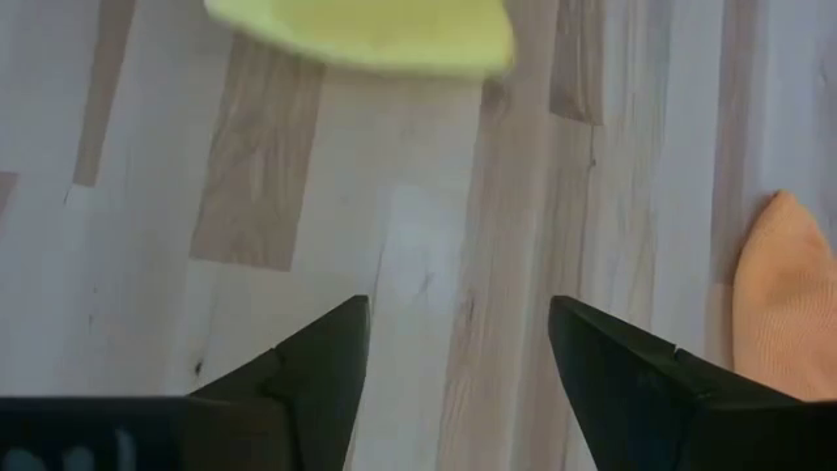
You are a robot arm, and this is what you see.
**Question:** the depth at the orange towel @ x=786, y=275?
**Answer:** 0.274 metres, roughly.

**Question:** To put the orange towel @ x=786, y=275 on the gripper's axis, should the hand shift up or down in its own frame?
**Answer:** Move the gripper down.

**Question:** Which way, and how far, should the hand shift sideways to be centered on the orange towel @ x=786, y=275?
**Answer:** Probably 0.228 metres right.

